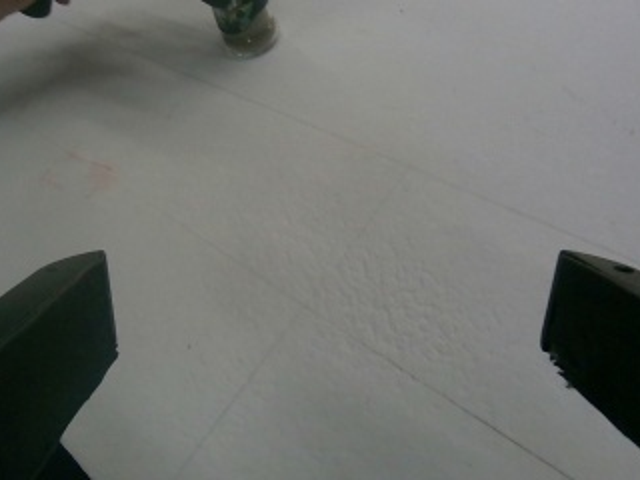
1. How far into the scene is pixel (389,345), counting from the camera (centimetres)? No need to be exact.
19
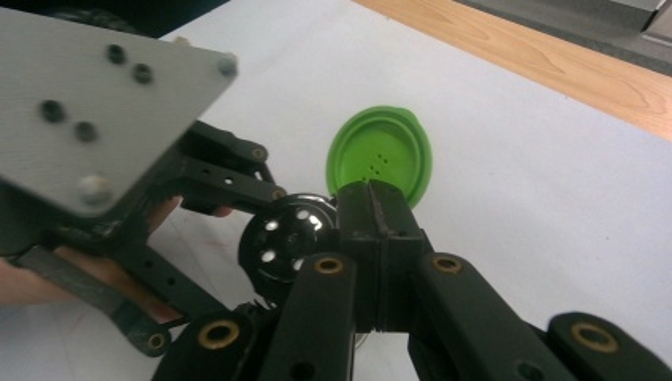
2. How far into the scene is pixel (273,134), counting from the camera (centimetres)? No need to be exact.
30
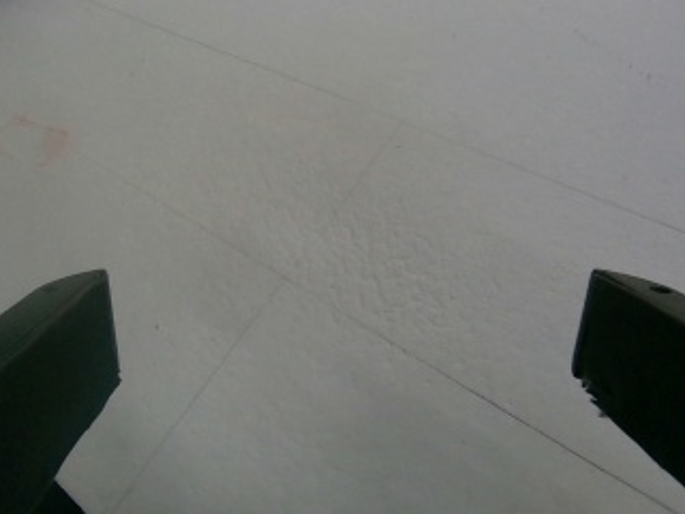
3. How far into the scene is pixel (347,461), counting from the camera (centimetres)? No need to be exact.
16
